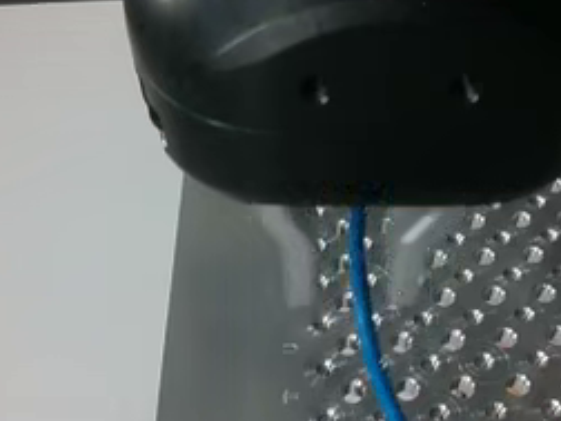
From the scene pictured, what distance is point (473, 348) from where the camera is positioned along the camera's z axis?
25.4 cm

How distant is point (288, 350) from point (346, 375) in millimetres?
25

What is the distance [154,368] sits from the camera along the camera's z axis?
285 millimetres

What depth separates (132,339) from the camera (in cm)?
29.7

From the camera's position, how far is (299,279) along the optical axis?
0.28 meters

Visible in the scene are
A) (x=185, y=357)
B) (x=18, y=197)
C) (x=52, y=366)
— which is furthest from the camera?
(x=18, y=197)

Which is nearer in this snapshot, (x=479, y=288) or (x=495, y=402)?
(x=495, y=402)

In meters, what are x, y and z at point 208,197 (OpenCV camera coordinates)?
(-0.034, -0.006, 0.316)

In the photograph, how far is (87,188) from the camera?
1.230 feet

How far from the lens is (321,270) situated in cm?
28.3

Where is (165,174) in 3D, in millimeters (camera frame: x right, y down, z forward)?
(-63, -20, 379)

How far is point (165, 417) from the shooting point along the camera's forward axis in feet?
0.80

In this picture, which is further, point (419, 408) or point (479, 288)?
point (479, 288)

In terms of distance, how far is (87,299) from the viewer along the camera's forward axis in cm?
31.5

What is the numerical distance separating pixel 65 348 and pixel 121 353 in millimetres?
25

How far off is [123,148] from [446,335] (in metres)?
0.23

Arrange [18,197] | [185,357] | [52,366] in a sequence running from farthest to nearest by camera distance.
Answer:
[18,197]
[52,366]
[185,357]

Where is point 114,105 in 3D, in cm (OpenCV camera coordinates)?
(-10.3, -6.4, 42.9)

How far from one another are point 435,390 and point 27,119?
30.1 cm

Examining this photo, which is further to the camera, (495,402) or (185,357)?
(185,357)

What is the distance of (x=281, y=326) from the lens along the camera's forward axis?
266 millimetres

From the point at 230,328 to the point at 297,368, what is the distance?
0.03 metres

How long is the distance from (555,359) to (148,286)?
0.18m
